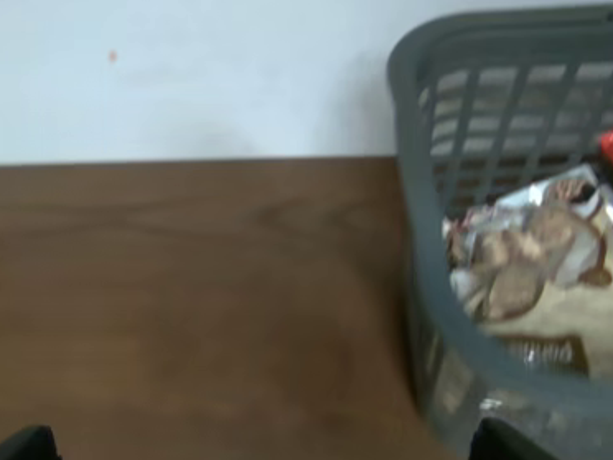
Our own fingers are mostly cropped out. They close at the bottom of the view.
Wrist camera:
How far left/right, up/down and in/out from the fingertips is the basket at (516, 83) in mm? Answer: Right 223 mm, then up 16 mm, then forward 375 mm
